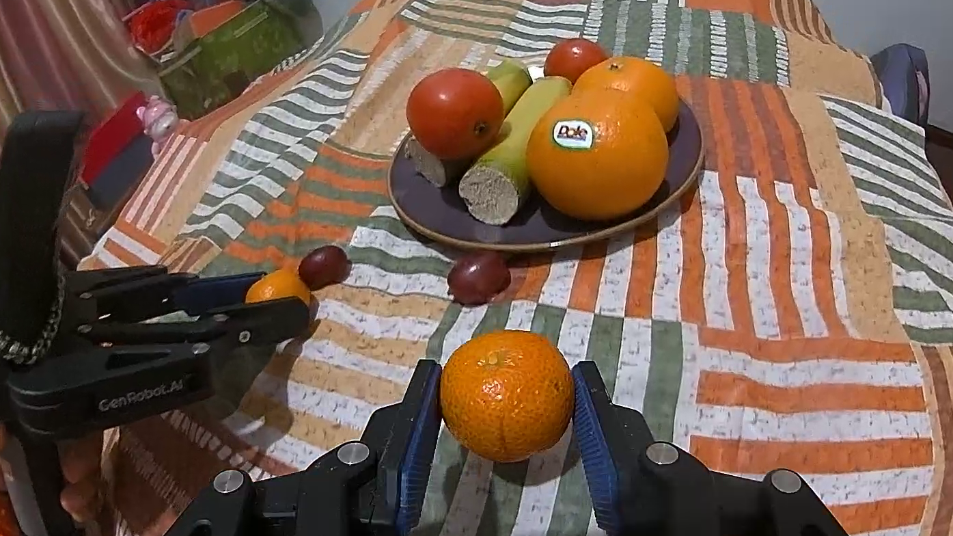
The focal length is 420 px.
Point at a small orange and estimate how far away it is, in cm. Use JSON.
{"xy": [505, 385], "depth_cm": 9.9}
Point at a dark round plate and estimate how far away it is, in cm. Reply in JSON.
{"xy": [433, 212], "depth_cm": 23.0}
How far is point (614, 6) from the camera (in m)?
0.387
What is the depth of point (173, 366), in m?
0.102
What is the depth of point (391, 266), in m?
0.215
